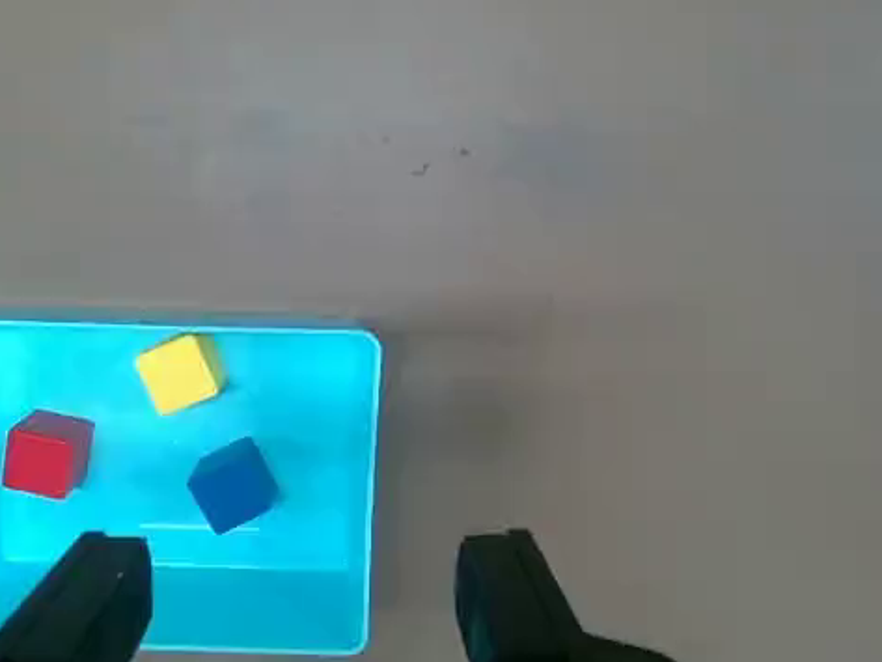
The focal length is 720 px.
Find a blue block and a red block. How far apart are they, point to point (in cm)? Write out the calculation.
Blue block: at (234, 489), depth ≈ 54.6 cm
Red block: at (47, 450), depth ≈ 54.2 cm
Offset in the image plane ≈ 14.4 cm
Depth offset = 54.6 - 54.2 = 0.4 cm
Total distance = √(offset in the image plane² + depth offset²) = √(14.4² + 0.4²) = 14.4 cm
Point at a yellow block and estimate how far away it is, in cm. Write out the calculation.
Position in the image: (181, 372)
Edge pixels: (146, 386), (217, 357)
Span in the image = √((217 - 146)² + (386 - 357)²) = 77 px
True span ≈ 5.5 cm
Distance from the camera = focal length · true span / span in the image = 720 · 5.5 / 77 = 51.4 cm
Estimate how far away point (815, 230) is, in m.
0.574
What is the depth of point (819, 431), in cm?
60.4
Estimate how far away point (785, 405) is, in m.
0.599
